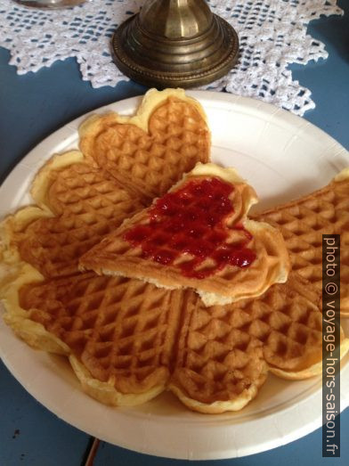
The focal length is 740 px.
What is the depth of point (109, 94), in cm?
47.5
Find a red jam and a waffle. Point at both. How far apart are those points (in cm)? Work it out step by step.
Red jam: pixel (193, 229), depth ~ 36.8 cm
Waffle: pixel (198, 241), depth ~ 36.3 cm
Offset in the image plane ~ 0.6 cm
Depth offset = 36.8 - 36.3 = 0.5 cm
Straight-line distance = sqrt(offset in the image plane**2 + depth offset**2) = sqrt(0.6**2 + 0.5**2) = 0.8 cm
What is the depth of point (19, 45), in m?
0.498
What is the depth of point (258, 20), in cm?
51.5
